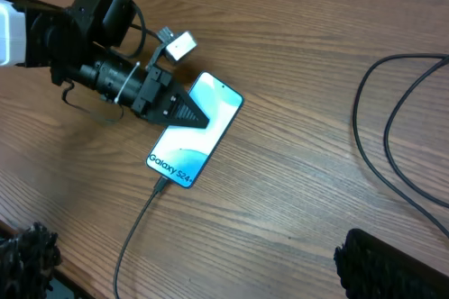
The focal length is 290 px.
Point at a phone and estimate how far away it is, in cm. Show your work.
Location: (180, 154)
Opposite edges: (166, 177), (224, 83)
Apparent size = sqrt((224 - 166)^2 + (177 - 83)^2) = 110 px
Actual size ≈ 16.1 cm
Depth = focal length * actual size / apparent size = 290 * 16.1 / 110 = 42.4 cm
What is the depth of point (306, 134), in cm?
39.9
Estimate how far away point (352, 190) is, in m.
0.365
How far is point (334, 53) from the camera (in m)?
0.418
